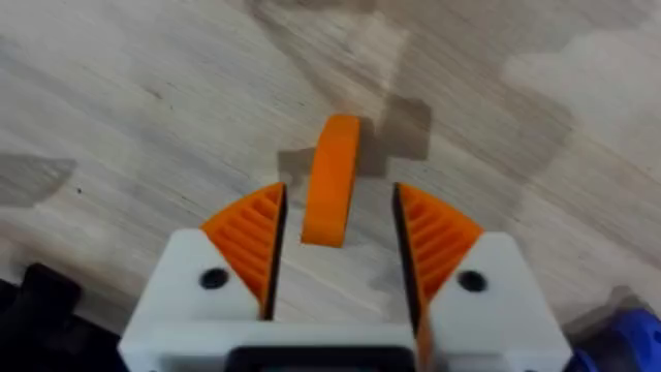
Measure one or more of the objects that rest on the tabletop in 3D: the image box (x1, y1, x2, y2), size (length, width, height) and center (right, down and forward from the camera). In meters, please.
orange plastic block: [302, 115, 359, 247], [0.042, 0.021, 0.088], [0.003, -0.011, 0.206] m

